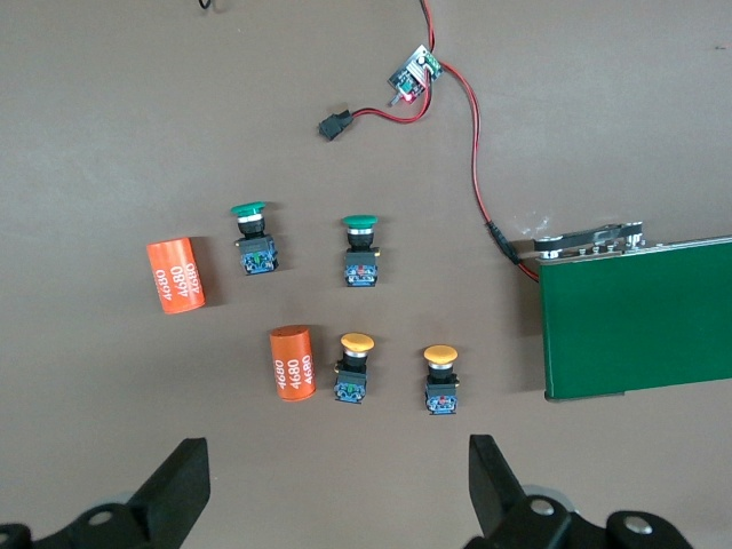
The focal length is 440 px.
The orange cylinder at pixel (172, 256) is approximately 4.6cm in width.
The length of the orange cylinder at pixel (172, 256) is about 7.9cm.
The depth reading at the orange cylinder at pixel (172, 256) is 48.5cm.
